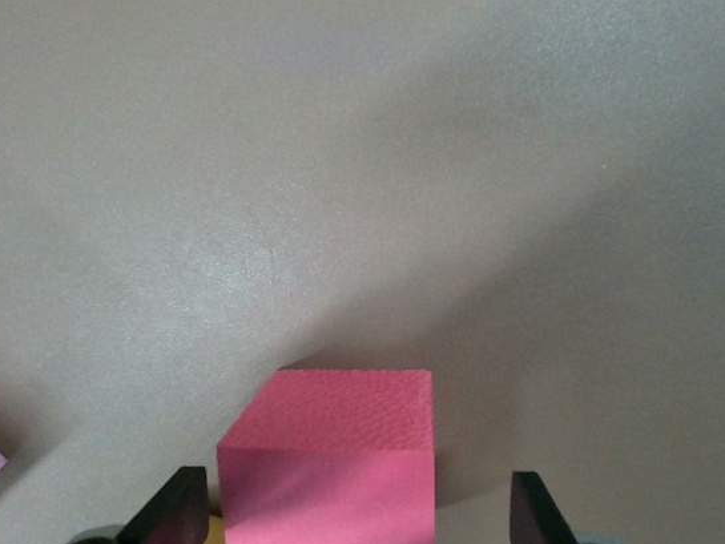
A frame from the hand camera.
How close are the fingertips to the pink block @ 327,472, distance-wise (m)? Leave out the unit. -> 0.033
